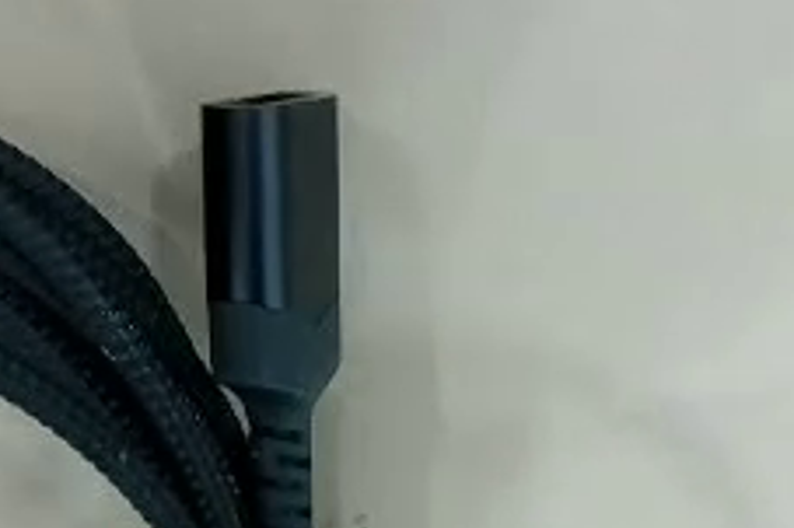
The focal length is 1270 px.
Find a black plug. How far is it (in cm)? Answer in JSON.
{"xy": [267, 145], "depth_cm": 13.2}
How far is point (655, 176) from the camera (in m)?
0.146
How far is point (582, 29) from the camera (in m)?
0.141
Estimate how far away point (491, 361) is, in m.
0.156
